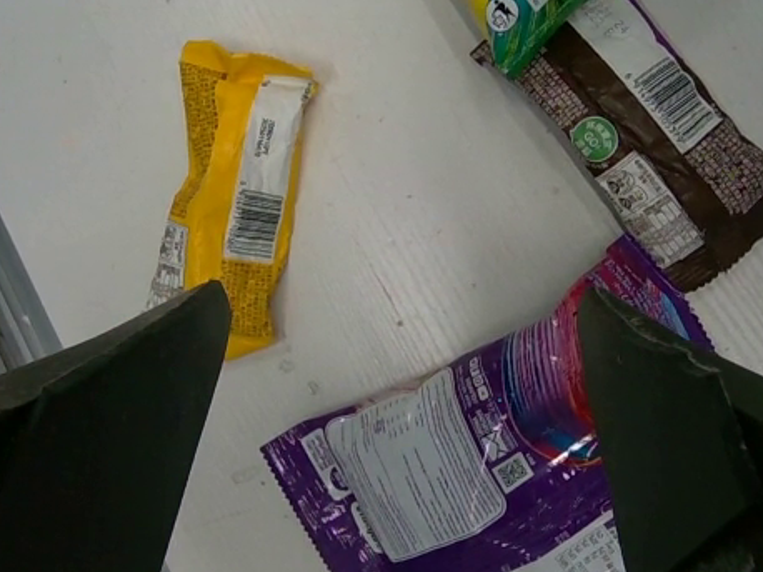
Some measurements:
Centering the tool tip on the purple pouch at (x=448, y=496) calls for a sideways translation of 1.3 cm right.
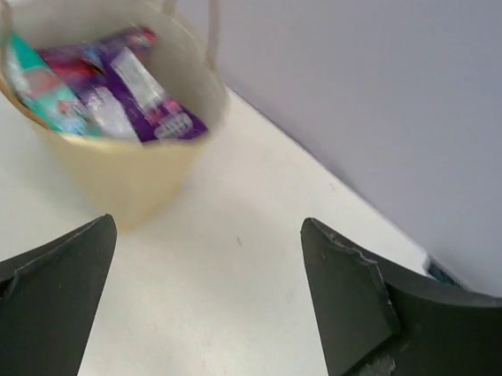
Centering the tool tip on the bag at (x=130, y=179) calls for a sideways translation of 9.3 cm left.
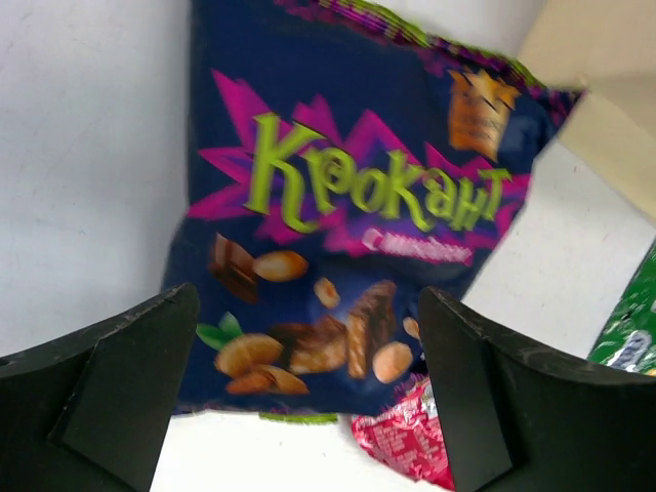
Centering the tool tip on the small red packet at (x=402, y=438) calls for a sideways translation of 6.2 cm right.
